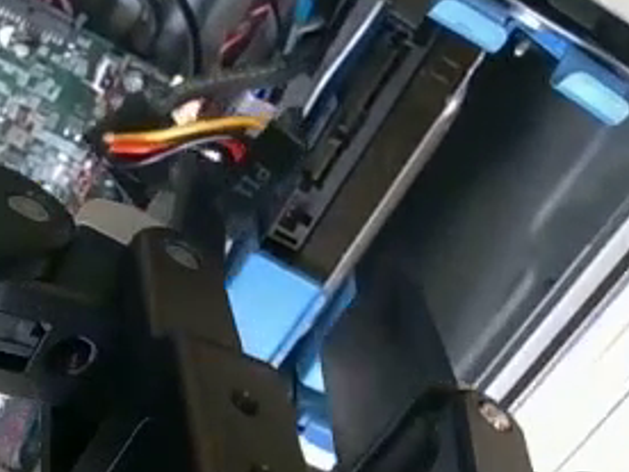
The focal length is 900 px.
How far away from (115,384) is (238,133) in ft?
0.232

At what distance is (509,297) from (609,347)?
0.668ft

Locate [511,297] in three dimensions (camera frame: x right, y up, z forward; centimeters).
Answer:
(4.9, -1.6, 22.9)

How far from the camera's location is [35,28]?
1.028 ft

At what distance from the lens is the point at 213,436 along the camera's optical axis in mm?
81

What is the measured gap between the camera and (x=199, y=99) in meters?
0.192

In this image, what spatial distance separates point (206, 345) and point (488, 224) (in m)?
0.174

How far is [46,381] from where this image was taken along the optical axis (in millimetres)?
102

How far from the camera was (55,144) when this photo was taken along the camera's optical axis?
33.4cm

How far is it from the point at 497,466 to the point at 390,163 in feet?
0.341

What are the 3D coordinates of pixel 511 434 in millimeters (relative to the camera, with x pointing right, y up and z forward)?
(26, -26, 120)

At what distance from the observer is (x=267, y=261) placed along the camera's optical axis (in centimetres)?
20.7

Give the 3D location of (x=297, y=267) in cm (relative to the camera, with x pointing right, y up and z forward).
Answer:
(-0.4, -0.8, 21.1)

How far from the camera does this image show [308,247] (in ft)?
0.692

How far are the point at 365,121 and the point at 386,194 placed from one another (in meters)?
0.018

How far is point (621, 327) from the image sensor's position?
406mm

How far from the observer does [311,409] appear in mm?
226

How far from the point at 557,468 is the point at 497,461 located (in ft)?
1.158
